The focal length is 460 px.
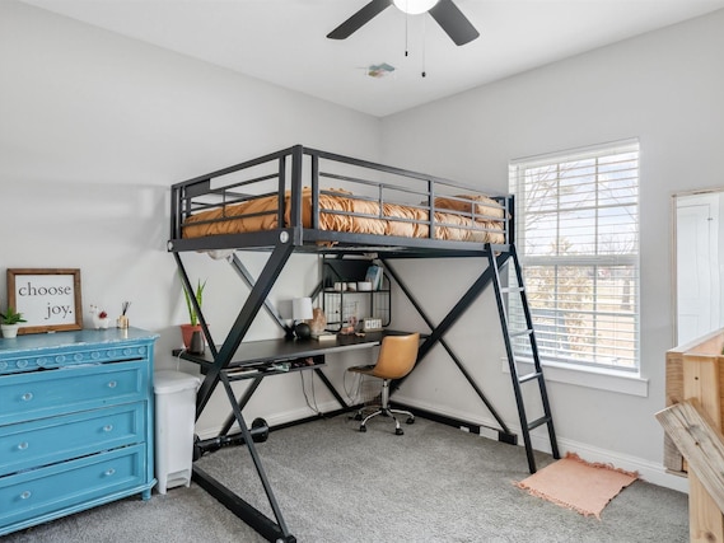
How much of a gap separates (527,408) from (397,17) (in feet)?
9.09

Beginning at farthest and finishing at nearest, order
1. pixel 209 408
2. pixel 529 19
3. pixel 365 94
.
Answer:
pixel 365 94, pixel 209 408, pixel 529 19

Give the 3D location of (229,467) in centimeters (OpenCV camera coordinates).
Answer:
(-84, 125, 294)

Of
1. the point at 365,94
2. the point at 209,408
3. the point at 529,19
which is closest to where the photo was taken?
the point at 529,19

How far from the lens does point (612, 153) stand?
3048 millimetres

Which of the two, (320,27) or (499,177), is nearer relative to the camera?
(320,27)

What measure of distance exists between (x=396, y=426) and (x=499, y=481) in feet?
3.28

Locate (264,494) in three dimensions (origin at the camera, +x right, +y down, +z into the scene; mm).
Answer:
(-556, 1260, 2617)

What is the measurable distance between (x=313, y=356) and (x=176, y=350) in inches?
36.1

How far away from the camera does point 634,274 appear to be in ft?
9.69

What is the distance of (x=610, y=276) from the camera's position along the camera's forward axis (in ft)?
10.0

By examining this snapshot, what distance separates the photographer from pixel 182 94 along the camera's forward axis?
317 centimetres

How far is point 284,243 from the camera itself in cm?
210

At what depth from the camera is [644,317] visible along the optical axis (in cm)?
287

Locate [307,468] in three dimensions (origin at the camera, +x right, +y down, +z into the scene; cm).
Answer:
(-35, 126, 295)

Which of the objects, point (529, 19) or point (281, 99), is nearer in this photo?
point (529, 19)

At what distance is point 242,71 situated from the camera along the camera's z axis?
3.46 meters

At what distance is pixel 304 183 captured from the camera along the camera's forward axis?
3976mm

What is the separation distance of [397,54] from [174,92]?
154 cm

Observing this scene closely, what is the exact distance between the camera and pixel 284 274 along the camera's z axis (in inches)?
146

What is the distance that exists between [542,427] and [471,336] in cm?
83

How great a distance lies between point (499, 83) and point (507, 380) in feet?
7.44

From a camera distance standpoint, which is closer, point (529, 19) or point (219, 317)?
point (529, 19)
